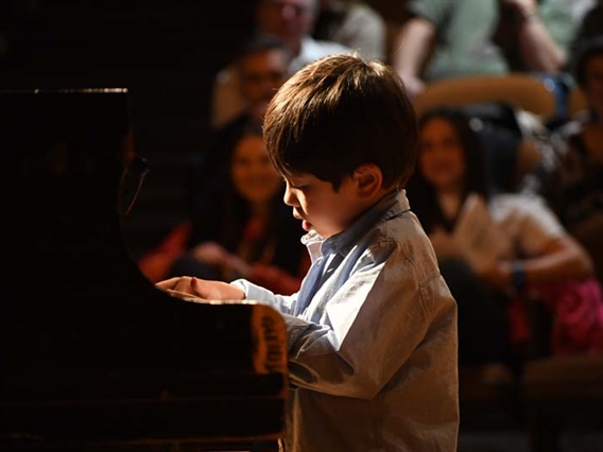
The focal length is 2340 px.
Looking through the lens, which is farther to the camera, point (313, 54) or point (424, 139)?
point (313, 54)

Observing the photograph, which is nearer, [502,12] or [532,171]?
[532,171]

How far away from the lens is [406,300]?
3325mm

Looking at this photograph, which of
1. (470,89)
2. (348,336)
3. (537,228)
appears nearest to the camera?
(348,336)

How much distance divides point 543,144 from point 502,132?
0.16 m

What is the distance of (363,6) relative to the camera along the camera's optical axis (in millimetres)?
11650

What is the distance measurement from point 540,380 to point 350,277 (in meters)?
4.11

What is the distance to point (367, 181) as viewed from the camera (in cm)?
344

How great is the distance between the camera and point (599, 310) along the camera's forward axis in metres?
7.52

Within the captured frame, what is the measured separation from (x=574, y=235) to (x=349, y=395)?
4961 millimetres

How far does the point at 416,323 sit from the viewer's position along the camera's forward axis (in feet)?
11.0

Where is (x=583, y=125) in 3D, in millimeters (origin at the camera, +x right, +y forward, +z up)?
(1071, 8888, 381)

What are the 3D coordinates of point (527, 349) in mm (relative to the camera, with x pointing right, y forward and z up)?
(745, 7726, -409)

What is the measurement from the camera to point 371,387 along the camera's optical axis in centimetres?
324

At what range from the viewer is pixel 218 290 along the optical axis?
346cm

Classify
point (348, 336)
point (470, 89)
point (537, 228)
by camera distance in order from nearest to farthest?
point (348, 336), point (537, 228), point (470, 89)

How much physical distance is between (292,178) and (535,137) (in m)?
5.56

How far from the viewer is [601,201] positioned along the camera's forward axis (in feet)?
27.8

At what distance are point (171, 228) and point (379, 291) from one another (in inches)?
282

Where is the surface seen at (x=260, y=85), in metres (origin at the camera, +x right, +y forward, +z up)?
(-0.16, 9.29, 0.56)

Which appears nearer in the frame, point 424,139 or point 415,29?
point 424,139

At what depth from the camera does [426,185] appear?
26.9 ft

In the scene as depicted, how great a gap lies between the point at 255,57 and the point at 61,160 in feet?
20.8
